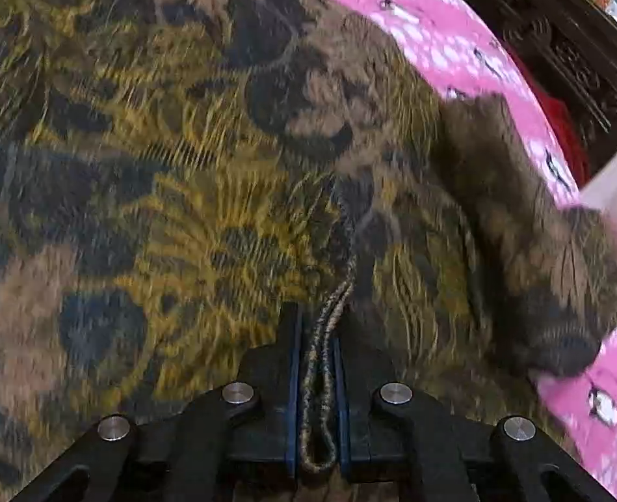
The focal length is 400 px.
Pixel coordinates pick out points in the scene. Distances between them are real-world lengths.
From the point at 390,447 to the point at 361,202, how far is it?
0.132m

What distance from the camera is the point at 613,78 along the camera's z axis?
0.729m

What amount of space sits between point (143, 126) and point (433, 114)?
19.2 cm

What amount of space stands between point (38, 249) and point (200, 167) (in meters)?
0.067

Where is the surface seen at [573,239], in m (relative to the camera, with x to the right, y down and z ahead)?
(0.133, -0.004, 0.170)

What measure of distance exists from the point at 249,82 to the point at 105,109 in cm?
6.6

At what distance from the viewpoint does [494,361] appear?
7.52 inches

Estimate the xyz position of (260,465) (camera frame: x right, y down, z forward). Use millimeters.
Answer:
(-9, 40, 66)

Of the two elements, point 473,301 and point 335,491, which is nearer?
point 335,491

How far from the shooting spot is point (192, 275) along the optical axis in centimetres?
12.8

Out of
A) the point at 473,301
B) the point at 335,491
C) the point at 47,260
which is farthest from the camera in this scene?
the point at 473,301

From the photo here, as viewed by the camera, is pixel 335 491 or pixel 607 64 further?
pixel 607 64

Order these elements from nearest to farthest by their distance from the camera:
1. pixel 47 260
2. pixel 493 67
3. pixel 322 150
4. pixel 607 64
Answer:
pixel 47 260
pixel 322 150
pixel 493 67
pixel 607 64

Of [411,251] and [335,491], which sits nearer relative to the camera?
[335,491]

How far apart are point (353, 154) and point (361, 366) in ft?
0.404

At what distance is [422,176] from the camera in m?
0.222

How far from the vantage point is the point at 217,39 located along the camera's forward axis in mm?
158

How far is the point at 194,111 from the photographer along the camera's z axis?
0.146 metres

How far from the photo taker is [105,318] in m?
0.105

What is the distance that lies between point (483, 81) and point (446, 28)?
84 mm

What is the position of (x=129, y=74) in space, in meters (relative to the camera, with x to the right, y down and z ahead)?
(-0.069, -0.066, 0.132)

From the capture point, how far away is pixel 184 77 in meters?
0.145

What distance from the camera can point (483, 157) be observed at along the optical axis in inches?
7.84
